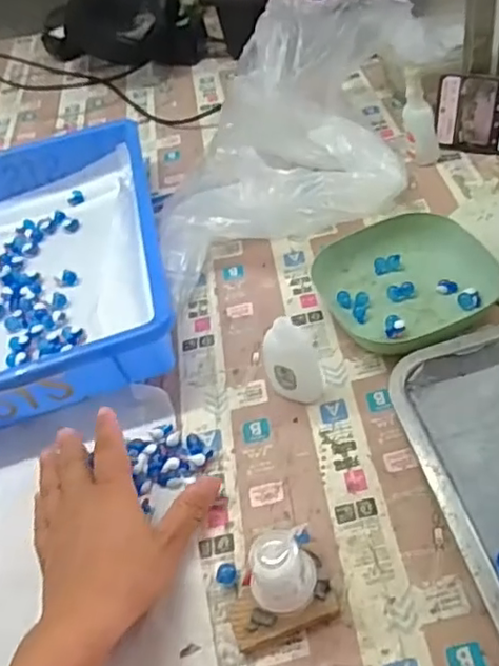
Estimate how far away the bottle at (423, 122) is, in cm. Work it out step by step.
Opposite edges: (409, 67), (425, 165)
Real size ≈ 10.5 cm
Apparent size = √((425 - 409)² + (165 - 67)²) = 99 px
Focal length ≈ 640 px
Distance = focal length × real size / apparent size = 640 × 10.5 / 99 = 67.9 cm
